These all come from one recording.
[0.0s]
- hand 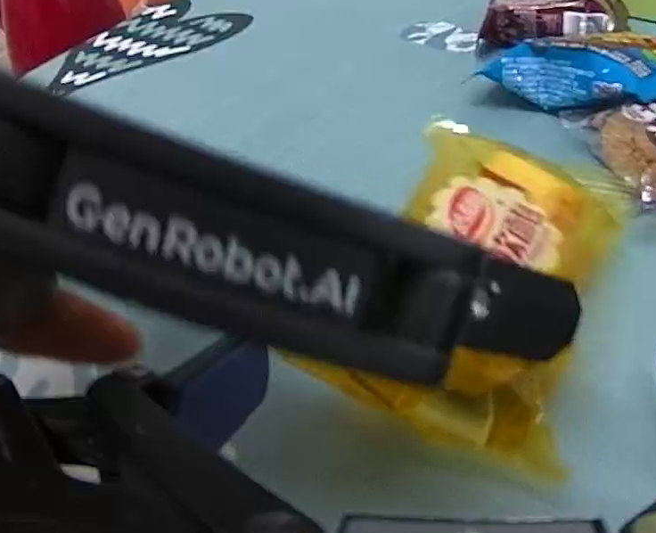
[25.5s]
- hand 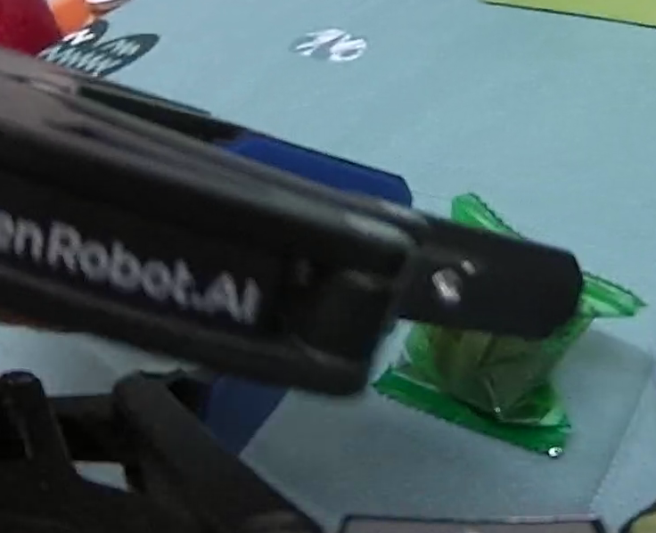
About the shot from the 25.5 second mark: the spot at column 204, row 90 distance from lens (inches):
13
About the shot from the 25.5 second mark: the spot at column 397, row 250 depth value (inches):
3
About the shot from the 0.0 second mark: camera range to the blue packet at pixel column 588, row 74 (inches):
9
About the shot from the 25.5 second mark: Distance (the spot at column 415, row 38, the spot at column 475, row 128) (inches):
4
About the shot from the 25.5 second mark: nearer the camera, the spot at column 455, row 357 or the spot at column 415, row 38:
spot at column 455, row 357
